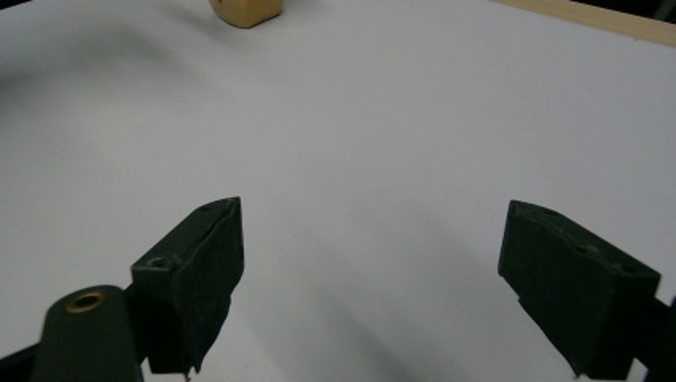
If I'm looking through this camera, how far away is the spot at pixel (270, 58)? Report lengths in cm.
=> About 32.0 centimeters.
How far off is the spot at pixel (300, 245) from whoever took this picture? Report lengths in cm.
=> About 19.3 centimeters.
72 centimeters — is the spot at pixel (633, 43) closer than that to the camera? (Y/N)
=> Y.
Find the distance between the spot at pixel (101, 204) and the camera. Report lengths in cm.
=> About 22.2 centimeters.
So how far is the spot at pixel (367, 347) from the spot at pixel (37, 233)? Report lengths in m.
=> About 0.210 meters.
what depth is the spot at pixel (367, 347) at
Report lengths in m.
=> About 0.156 meters.
